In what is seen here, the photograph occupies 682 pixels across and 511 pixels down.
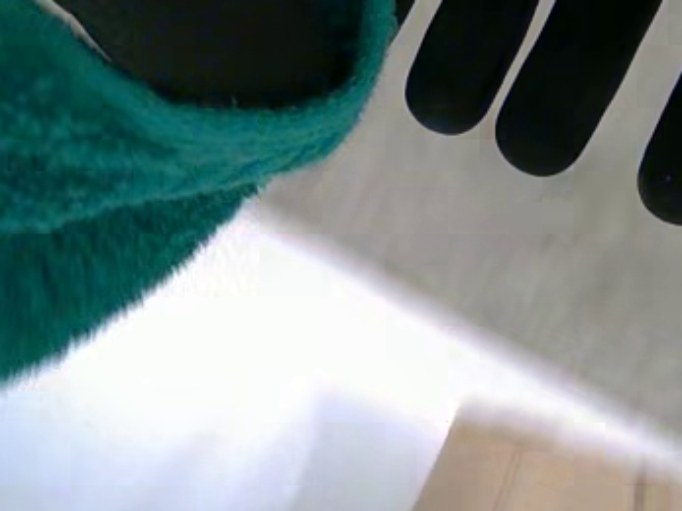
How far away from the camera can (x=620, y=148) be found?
22.47 inches

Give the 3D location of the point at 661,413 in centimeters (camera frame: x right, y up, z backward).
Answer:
(26.9, -13.4, -63.4)

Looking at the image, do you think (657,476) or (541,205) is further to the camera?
(541,205)

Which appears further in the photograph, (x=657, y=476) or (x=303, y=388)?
(x=303, y=388)

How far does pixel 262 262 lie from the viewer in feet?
1.925

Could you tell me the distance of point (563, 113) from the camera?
12.1 centimetres

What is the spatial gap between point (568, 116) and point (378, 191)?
50.9 centimetres

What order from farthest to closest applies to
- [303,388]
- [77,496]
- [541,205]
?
[541,205] > [303,388] > [77,496]

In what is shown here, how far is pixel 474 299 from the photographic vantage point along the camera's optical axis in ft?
2.112

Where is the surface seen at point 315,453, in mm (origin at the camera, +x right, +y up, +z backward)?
(-12, -104, -425)

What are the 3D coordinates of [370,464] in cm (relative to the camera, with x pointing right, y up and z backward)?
(1.7, -11.4, -43.5)

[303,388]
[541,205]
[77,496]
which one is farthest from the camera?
[541,205]

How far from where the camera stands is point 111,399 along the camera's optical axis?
39.8cm

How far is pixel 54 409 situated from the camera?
0.377 meters

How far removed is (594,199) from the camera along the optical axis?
58.9 centimetres

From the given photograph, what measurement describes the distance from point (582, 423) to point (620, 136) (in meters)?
0.224

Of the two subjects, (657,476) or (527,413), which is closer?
(657,476)

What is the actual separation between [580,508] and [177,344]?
0.769 feet

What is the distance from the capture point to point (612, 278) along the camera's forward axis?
1.989ft

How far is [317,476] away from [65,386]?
0.130 m

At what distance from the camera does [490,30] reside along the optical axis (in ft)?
0.412

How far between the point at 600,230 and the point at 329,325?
0.228 metres

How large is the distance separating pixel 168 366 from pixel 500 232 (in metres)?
0.295
